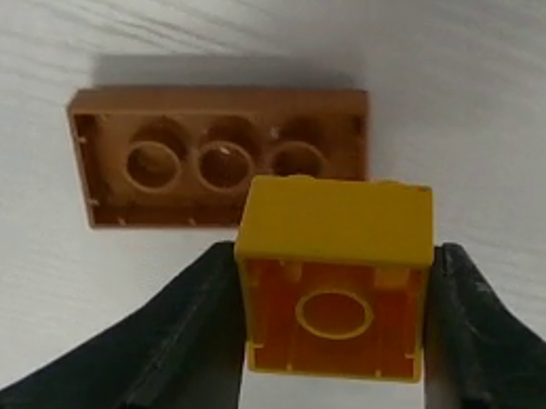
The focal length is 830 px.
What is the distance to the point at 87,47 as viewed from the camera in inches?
7.12

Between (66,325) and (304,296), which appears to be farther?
(66,325)

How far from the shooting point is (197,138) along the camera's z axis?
7.20 inches

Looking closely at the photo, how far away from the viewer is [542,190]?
19.0cm

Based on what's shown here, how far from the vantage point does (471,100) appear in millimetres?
179

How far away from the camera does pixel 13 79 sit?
0.187 metres

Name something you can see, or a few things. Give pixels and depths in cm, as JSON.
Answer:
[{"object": "small yellow brick", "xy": [334, 281], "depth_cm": 13.7}, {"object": "orange-brown flat brick", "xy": [224, 154], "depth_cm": 18.5}]

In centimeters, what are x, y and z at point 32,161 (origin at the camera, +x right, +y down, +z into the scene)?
(-5.6, -1.0, 19.9)

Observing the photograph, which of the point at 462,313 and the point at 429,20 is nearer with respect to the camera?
the point at 462,313

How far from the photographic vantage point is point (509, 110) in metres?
0.179

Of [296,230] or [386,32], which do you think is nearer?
[296,230]

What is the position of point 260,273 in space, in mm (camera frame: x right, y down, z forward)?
(-2, 11, 138)

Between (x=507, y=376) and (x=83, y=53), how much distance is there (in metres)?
0.127

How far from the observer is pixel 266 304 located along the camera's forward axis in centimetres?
14.2

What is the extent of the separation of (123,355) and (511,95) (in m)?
0.114

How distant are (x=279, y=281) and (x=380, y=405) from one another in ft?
0.360

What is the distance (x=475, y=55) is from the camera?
0.173 metres
